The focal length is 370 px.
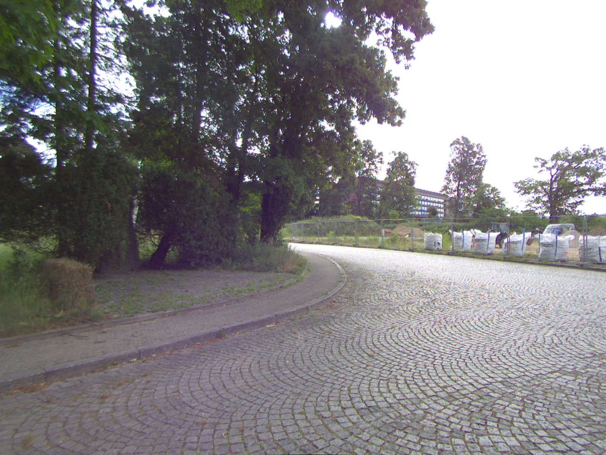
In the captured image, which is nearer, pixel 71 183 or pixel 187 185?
pixel 71 183

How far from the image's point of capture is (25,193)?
911 centimetres

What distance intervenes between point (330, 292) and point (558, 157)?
288 feet

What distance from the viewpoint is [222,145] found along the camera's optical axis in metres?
14.0

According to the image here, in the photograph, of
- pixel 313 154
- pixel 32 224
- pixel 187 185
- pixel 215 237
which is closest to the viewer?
pixel 32 224

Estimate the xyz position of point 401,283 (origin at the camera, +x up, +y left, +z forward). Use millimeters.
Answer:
(-1489, -2754, 10319)

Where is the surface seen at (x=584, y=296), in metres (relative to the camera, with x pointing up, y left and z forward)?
(-1.44, -6.09, 7.87)

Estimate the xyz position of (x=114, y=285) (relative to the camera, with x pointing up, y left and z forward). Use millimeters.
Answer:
(-1301, 4382, 8825)

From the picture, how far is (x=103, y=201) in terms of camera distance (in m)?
9.68

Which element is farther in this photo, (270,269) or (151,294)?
(270,269)

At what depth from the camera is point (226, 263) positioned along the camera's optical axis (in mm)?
12975

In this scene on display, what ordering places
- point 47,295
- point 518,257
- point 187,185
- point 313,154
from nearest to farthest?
point 47,295
point 187,185
point 518,257
point 313,154

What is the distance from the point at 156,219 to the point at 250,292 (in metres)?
5.78

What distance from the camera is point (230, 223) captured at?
1450cm

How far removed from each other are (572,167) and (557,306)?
8300 centimetres

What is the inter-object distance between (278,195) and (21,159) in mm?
11358

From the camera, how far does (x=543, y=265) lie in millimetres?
14087

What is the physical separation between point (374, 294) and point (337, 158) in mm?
11080

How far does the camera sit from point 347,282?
1066cm

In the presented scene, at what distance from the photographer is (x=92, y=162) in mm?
9034

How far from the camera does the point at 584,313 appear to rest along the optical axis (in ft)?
21.2

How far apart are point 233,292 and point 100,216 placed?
4.16 meters

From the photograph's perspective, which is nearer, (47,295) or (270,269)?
(47,295)
